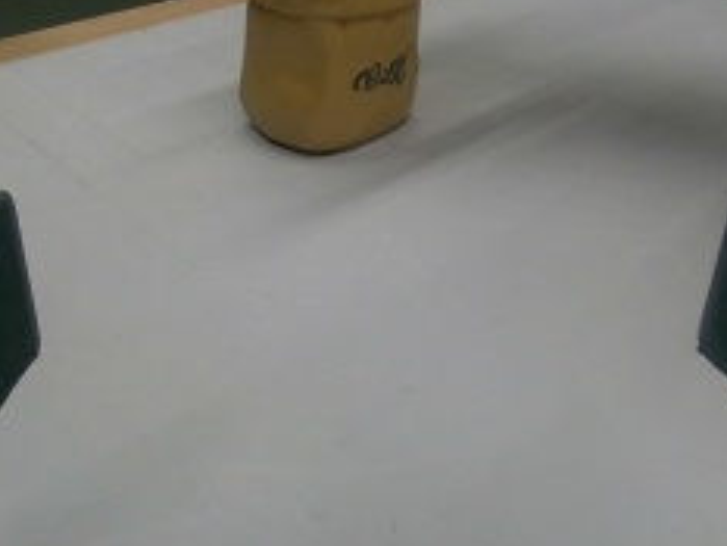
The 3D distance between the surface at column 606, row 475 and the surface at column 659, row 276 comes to 9.4 cm.
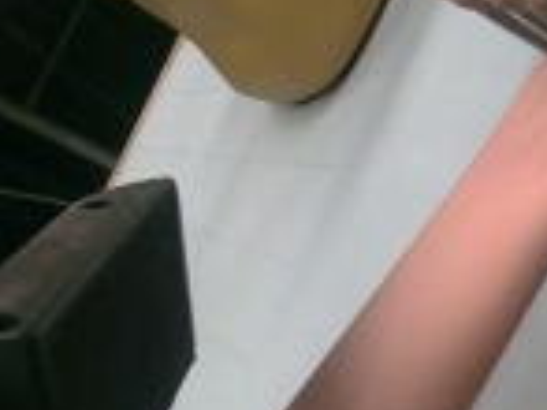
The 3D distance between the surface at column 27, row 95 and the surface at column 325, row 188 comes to 152.5 cm.
